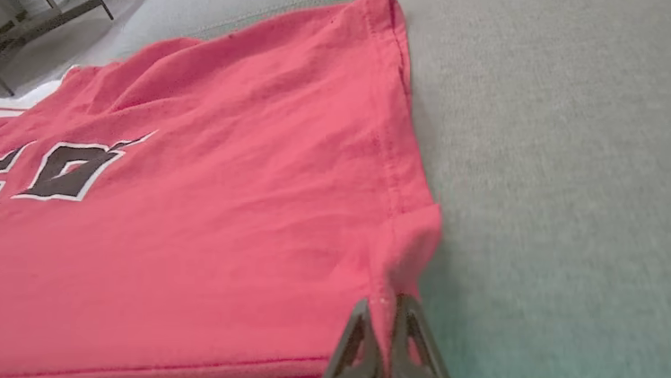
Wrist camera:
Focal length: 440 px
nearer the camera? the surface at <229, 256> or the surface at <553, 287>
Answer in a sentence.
Comparing the surface at <229, 256> with the surface at <553, 287>, the nearer to the camera is the surface at <553, 287>.
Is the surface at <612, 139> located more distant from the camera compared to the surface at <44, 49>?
No.
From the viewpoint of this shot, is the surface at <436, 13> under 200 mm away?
No.
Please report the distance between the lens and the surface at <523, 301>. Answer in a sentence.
The surface at <523, 301> lies at roughly 142 mm from the camera.
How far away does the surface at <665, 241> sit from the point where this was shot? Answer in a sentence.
In this image, the depth of the surface at <665, 241> is roughly 141 mm.
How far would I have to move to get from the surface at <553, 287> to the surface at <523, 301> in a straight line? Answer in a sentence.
distance from the surface at <553, 287> to the surface at <523, 301> is roughly 11 mm
